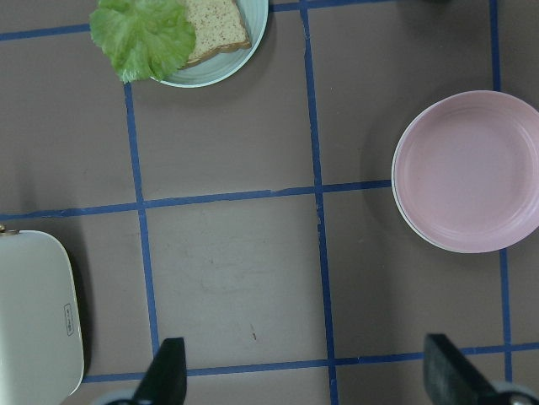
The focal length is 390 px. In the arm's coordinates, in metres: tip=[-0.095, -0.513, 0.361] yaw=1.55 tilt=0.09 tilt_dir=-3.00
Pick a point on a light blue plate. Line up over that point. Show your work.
Light blue plate: pixel (223, 65)
Going straight down, the gripper lands at: (287, 240)
Offset right in the picture ≈ -0.079 m
Offset up in the picture ≈ 0.232 m
Picture right, in the arm's axes = (cos(yaw), sin(yaw)) = (cos(1.55), sin(1.55)) = (0.021, 1.000)
Picture up, in the arm's axes = (-sin(yaw), cos(yaw)) = (-1.000, 0.021)
Move = offset right * picture right + offset up * picture up = -0.079 * (0.021, 1.000) + 0.232 * (-1.000, 0.021) = (-0.234, -0.074) m
New position = tip + move = (-0.095, -0.513) + (-0.234, -0.074) = (-0.329, -0.587) m
Length of the move = sqrt((-0.234)^2 + (-0.074)^2) = 0.245 m
Lined up before moving (within 0.02 m)? 0.245 >= 0.02, so no
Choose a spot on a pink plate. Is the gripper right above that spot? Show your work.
Pink plate: pixel (465, 173)
Going straight down, the gripper lands at: (287, 240)
Offset right in the picture ≈ 0.235 m
Offset up in the picture ≈ 0.085 m
Picture right, in the arm's axes = (cos(yaw), sin(yaw)) = (cos(1.55), sin(1.55)) = (0.021, 1.000)
Picture up, in the arm's axes = (-sin(yaw), cos(yaw)) = (-1.000, 0.021)
Move = offset right * picture right + offset up * picture up = 0.235 * (0.021, 1.000) + 0.085 * (-1.000, 0.021) = (-0.080, 0.237) m
New position = tip + move = (-0.095, -0.513) + (-0.080, 0.237) = (-0.175, -0.276) m
Length of the move = sqrt((-0.080)^2 + 0.237^2) = 0.250 m
Lined up (within 0.02 m)? 0.250 >= 0.02, so no
